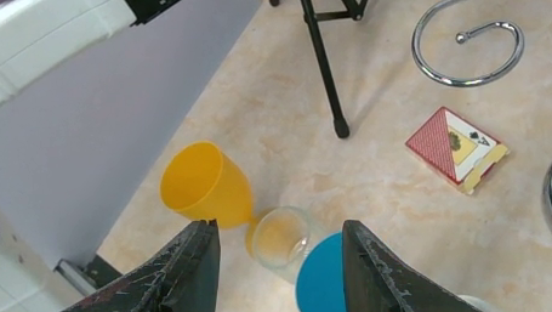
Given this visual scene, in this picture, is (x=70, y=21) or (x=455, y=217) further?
(x=455, y=217)

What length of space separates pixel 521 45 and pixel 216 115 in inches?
18.27

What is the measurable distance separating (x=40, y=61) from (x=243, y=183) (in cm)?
27.0

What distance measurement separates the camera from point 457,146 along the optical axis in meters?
0.575

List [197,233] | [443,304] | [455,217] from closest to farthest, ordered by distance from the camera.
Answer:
[443,304] → [197,233] → [455,217]

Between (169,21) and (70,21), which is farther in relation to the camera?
(169,21)

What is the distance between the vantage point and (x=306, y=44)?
0.832 meters

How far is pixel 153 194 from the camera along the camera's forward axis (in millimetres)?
839

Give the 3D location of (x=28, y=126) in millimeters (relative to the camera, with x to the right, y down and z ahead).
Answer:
(-365, -43, 781)

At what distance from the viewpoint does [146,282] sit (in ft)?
0.318

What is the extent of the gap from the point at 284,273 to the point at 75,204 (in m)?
0.416

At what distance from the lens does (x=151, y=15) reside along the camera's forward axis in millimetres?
365

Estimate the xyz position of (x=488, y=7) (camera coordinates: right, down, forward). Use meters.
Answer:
(0.279, -0.194, 0.680)

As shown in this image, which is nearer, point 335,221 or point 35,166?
point 335,221

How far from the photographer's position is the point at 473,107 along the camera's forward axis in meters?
0.614

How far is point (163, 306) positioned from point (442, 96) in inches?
24.07

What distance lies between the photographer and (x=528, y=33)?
62.7cm

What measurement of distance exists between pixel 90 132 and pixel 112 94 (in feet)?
0.236

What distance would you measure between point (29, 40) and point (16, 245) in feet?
0.635

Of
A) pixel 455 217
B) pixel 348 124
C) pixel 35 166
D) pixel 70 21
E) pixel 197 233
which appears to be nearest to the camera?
pixel 197 233

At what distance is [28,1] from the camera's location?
33.3 cm

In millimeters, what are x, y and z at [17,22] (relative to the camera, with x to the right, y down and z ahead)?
(-163, -84, 335)

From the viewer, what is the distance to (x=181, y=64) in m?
0.939
